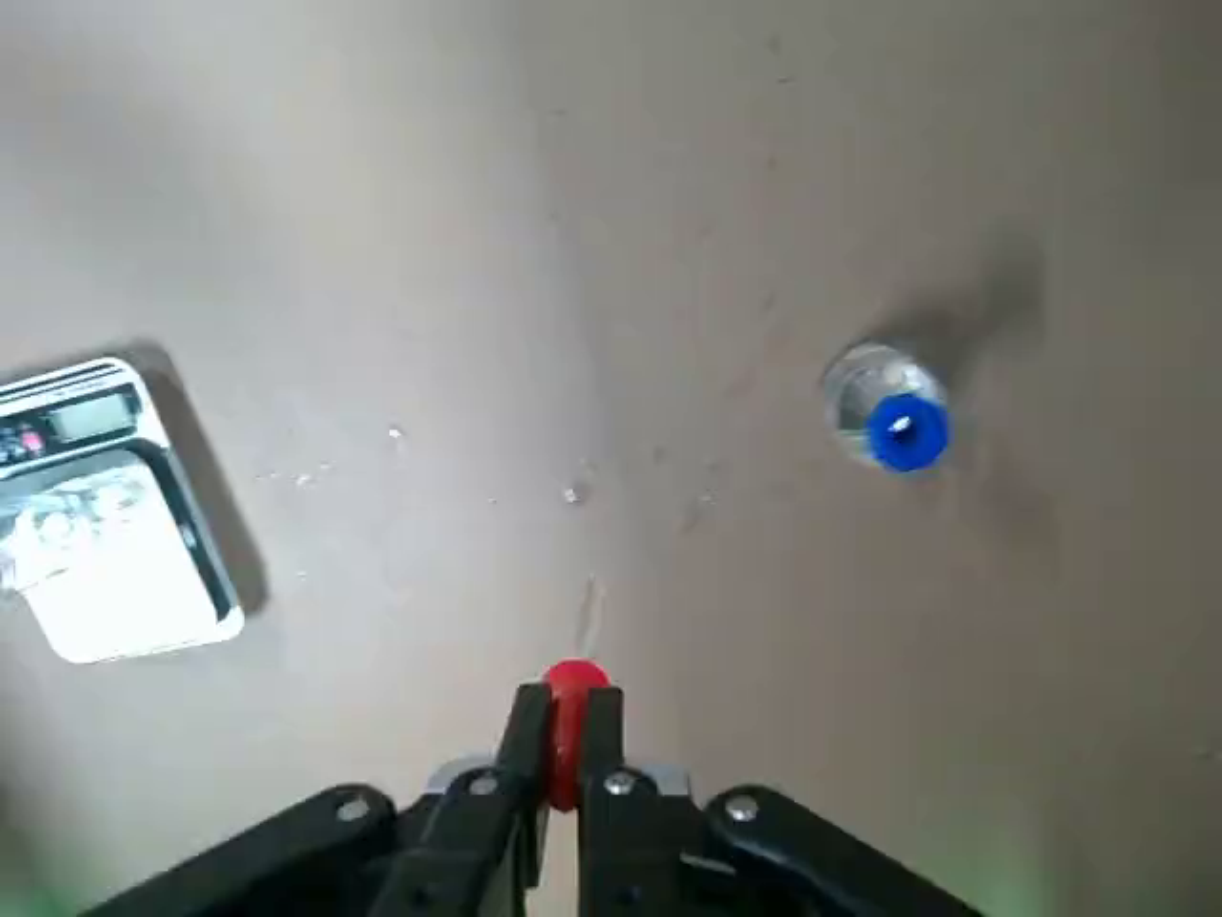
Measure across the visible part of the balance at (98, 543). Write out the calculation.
Real size ≈ 20.1 cm
Edges: (29, 379), (145, 653)
Apparent size = √((145 − 29)² + (653 − 379)²) = 298 px
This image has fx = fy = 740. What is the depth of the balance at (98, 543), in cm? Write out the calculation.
Depth = focal length × real size / apparent size = 740 × 20.1 / 298 = 49.9 cm
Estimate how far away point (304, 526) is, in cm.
50.6
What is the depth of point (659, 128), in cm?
40.4
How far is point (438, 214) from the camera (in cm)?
43.2
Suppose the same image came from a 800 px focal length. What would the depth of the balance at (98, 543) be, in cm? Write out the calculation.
Depth = focal length × real size / apparent size = 800 × 20.1 / 298 = 54.0 cm
